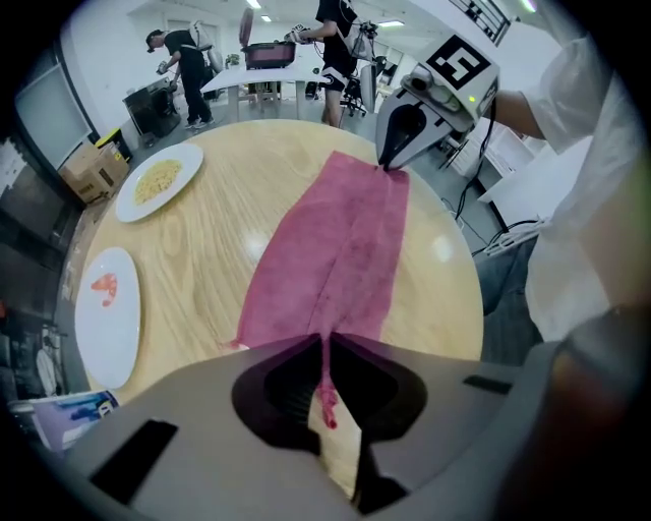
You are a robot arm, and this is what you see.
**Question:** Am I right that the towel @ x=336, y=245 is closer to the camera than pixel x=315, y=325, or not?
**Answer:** nope

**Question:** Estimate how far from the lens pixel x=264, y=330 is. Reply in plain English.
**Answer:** The camera is separated from pixel x=264, y=330 by 12.0 centimetres.

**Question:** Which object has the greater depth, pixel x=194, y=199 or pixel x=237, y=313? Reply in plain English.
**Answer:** Of pixel x=194, y=199 and pixel x=237, y=313, the camera is farther from pixel x=194, y=199.

